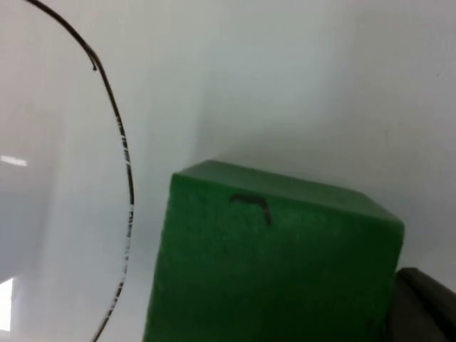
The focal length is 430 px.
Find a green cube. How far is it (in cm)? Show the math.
Location: (271, 264)
Edges: (159, 247), (391, 289)
Span in the image = √((391 − 159)² + (289 − 247)²) = 236 px
Real span ≈ 5.0 cm
Depth = focal length × real span / span in the image = 430 × 5.0 / 236 = 9.1 cm
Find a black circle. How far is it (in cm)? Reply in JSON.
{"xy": [122, 164], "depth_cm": 14.9}
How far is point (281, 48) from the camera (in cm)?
13.8
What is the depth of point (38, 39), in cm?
14.8
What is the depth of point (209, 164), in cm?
13.0
